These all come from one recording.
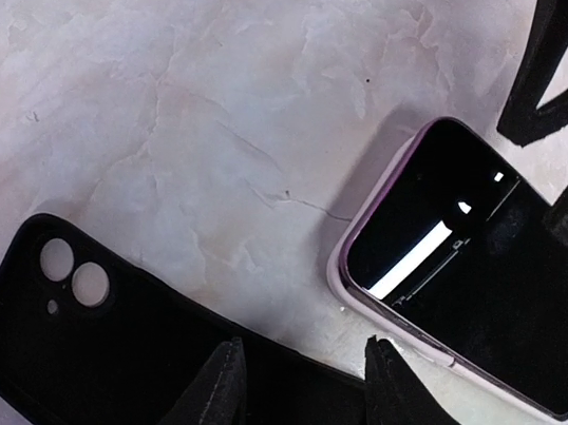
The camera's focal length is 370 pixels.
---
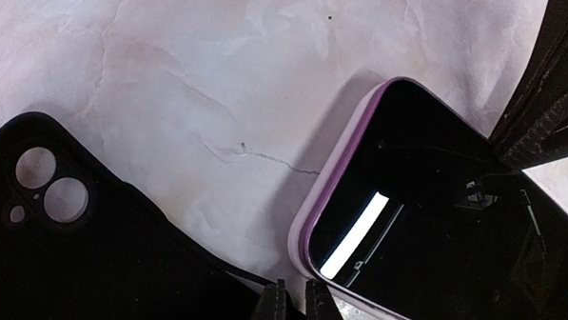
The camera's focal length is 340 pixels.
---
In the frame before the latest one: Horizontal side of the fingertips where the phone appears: right
